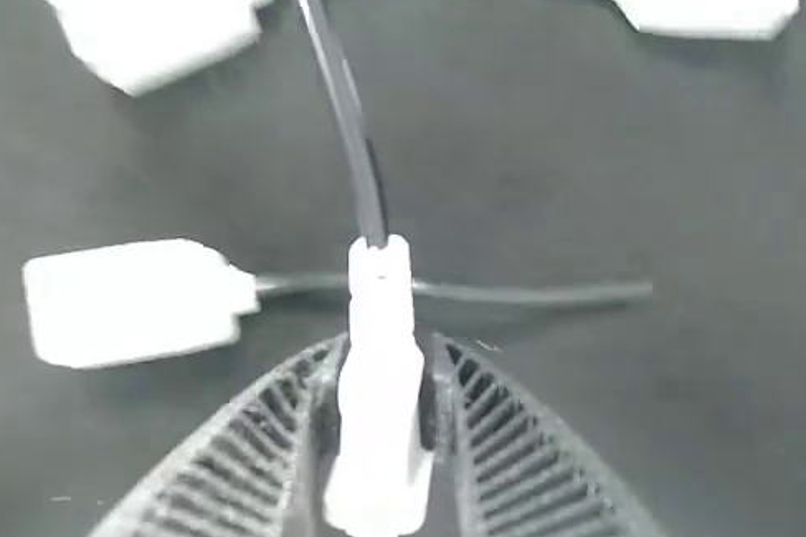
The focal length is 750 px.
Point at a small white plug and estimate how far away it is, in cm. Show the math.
Location: (131, 303)
Endpoints: (133, 243), (150, 359)
Span in the image = √((150 − 133)² + (359 − 243)²) = 117 px
True span ≈ 3.3 cm
Distance = focal length × true span ÷ span in the image = 750 × 3.3 ÷ 117 = 21.2 cm
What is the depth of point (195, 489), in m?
0.093
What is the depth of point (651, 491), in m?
0.228
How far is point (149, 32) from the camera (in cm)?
22.8
